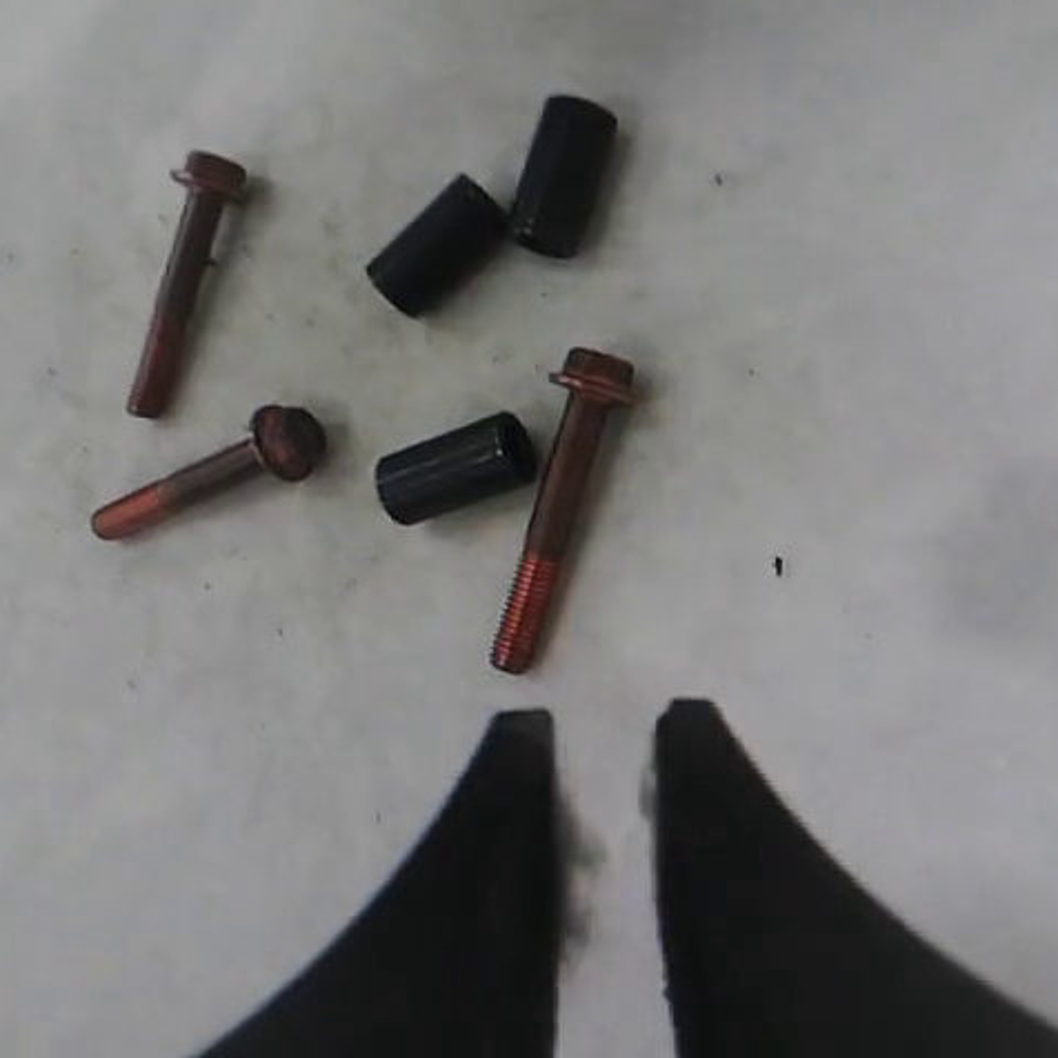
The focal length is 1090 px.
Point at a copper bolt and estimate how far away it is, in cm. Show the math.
Position in the image: (216, 181)
Endpoints: (165, 407), (214, 154)
Span in the image = sqrt((214 - 165)^2 + (407 - 154)^2) = 258 px
Actual span: about 6.7 cm
Depth = focal length * actual span / span in the image = 1090 * 6.7 / 258 = 28.3 cm
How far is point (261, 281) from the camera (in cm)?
28.2
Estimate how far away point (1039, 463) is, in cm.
20.3
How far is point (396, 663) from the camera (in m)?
0.251
